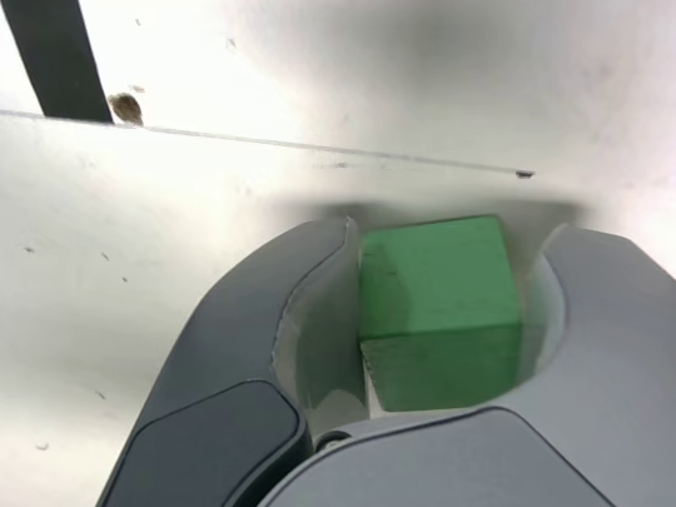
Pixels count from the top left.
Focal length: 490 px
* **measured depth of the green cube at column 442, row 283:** 12 centimeters
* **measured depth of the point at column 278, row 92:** 13 centimeters
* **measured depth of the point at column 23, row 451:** 27 centimeters
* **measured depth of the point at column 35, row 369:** 22 centimeters
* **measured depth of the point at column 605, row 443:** 6 centimeters
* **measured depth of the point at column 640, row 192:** 13 centimeters
